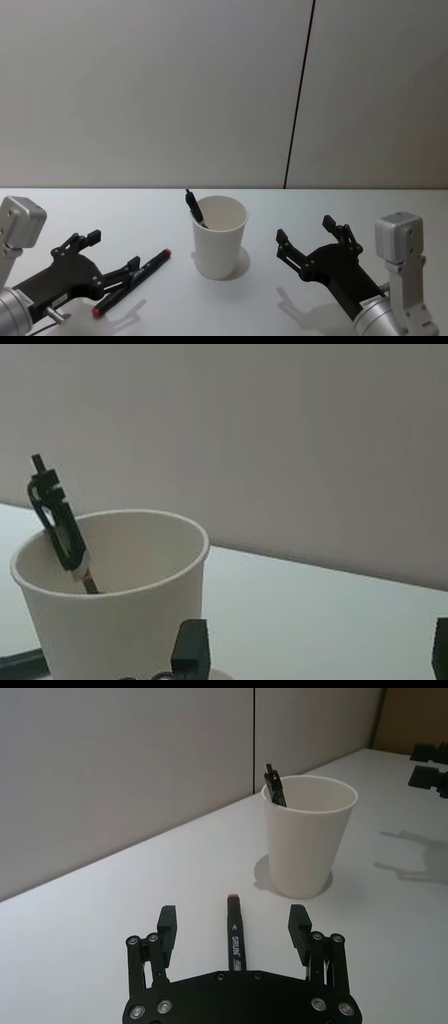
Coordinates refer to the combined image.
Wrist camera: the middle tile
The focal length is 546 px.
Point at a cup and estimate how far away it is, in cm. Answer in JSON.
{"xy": [107, 630], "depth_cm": 22.3}
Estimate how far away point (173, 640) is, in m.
0.243
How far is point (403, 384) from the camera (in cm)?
40.1
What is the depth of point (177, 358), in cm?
45.9
